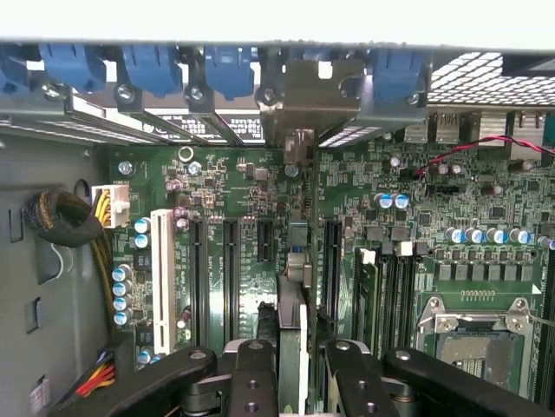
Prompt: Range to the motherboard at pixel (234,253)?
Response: 21.1 cm.

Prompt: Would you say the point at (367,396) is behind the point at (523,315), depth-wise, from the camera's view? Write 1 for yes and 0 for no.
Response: 0

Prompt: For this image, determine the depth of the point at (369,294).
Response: 19.6 cm.

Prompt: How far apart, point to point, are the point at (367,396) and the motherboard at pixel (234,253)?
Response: 14.3 cm.

